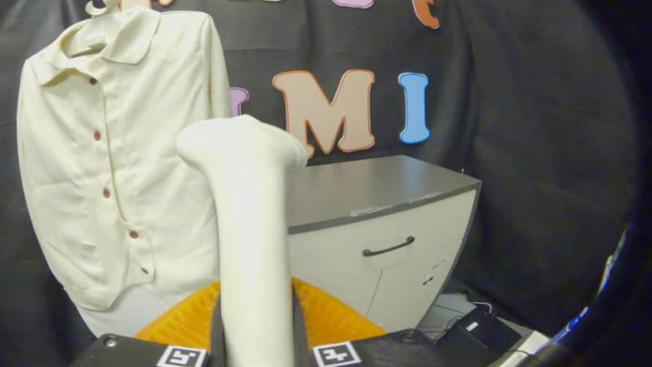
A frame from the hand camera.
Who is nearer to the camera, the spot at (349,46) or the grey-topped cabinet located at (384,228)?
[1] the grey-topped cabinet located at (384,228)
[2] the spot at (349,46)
[1] the grey-topped cabinet located at (384,228)
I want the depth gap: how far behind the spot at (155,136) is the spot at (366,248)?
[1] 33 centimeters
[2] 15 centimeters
[2] 15 centimeters
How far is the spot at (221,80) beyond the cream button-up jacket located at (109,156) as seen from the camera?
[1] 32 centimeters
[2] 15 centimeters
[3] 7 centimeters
[3] 7 centimeters
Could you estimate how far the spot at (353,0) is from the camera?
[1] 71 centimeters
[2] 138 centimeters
[1] 71 centimeters
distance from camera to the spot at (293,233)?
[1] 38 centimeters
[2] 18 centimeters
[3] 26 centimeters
[1] 38 centimeters
